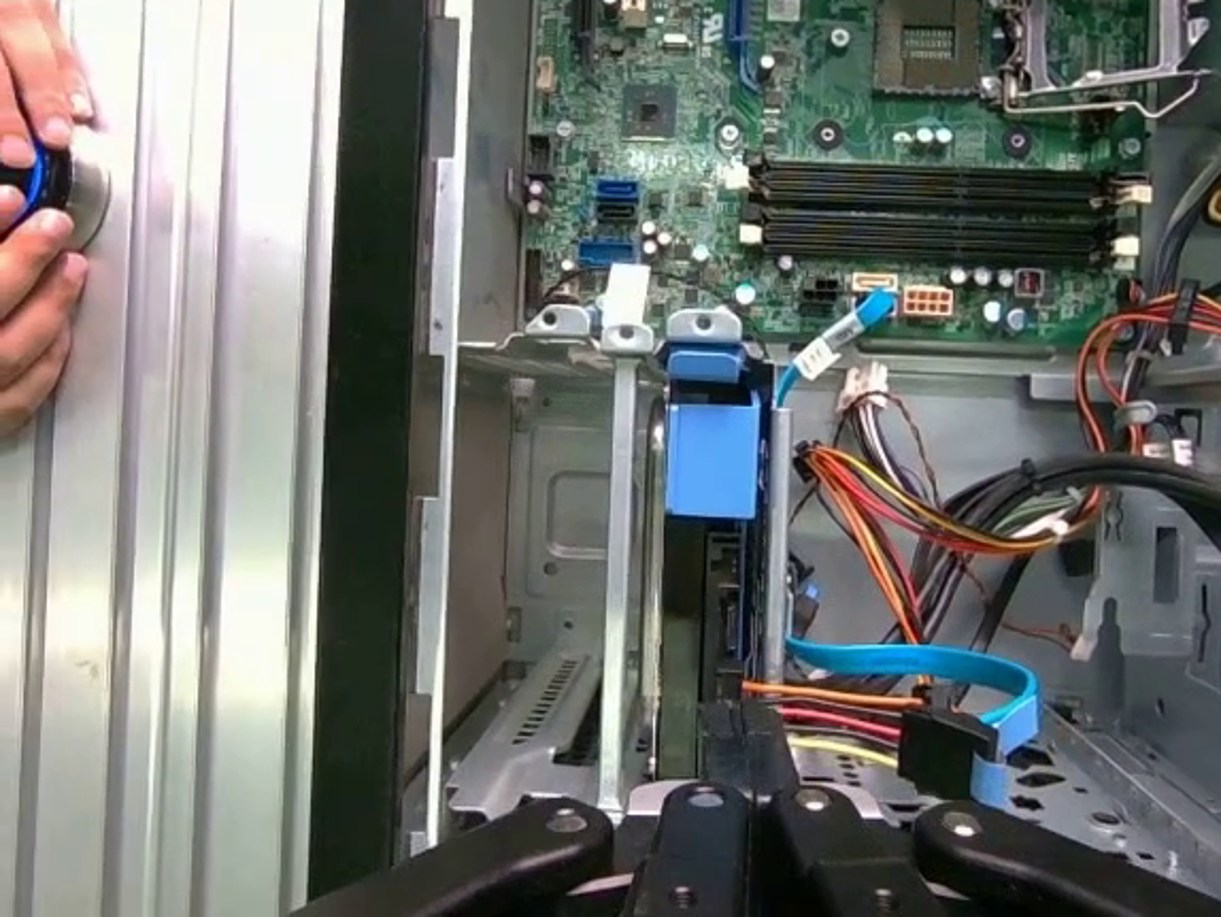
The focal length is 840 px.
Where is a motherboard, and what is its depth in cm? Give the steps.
Pixel: (768, 120)
Opposite edges: (532, 98), (1146, 126)
Size in the image = sqrt((1146 - 532)**2 + (126 - 98)**2) = 615 px
True size ~ 24.6 cm
Depth = focal length * true size / size in the image = 840 * 24.6 / 615 = 33.6 cm
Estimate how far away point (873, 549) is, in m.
0.28
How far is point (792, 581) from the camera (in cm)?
31.6
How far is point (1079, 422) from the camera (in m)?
0.34
